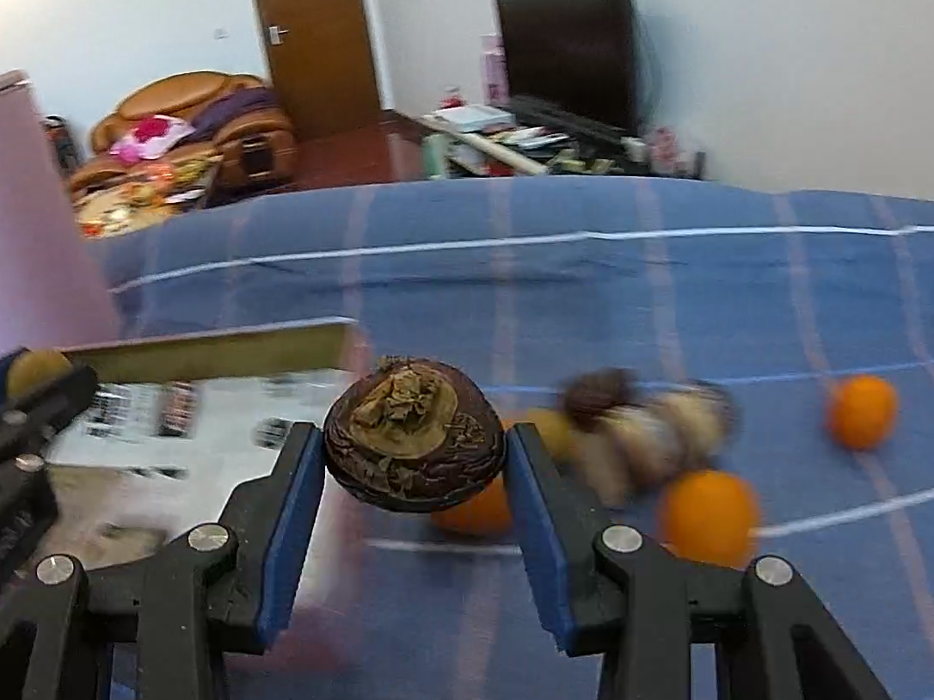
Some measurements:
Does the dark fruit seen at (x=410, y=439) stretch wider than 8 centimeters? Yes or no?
no
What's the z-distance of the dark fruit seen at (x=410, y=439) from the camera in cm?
around 10.9 centimeters
